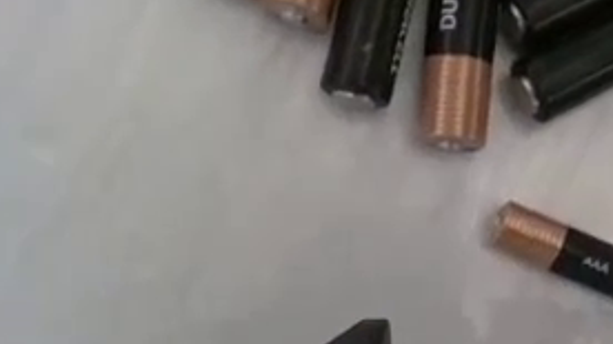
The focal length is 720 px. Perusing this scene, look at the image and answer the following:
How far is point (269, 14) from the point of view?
0.506 feet

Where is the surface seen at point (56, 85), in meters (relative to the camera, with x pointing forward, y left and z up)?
(0.157, 0.048, 0.017)

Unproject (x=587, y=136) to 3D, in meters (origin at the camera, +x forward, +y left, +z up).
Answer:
(0.144, -0.059, 0.008)

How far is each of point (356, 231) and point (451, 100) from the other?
0.108ft

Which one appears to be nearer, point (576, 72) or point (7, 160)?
point (576, 72)

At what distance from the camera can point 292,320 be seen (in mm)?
145

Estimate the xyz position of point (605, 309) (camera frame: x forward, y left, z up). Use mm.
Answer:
(139, -62, -28)

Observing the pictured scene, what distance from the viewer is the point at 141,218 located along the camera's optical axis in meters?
0.151

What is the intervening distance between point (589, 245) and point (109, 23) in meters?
0.106

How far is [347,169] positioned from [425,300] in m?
0.031

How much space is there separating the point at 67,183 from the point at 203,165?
2.6 cm

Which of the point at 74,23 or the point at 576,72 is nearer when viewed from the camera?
the point at 576,72

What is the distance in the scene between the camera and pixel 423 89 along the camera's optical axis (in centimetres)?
14.0

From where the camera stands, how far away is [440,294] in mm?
143

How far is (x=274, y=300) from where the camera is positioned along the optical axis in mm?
146

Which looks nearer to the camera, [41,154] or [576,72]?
[576,72]

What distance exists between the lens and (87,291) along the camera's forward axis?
150 millimetres

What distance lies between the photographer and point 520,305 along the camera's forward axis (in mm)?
141

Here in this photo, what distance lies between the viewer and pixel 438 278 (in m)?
0.144

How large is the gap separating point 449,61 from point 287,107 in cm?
3.5
